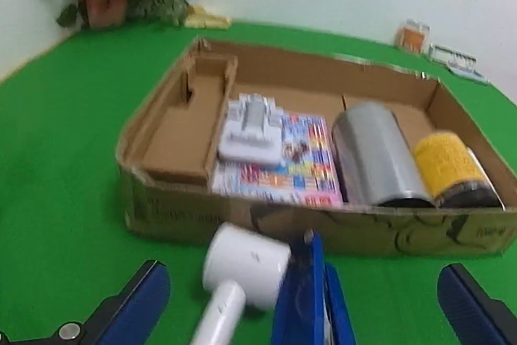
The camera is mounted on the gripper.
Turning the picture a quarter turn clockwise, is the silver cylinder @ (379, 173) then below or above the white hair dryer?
below
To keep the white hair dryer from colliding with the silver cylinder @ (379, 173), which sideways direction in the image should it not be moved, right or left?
right
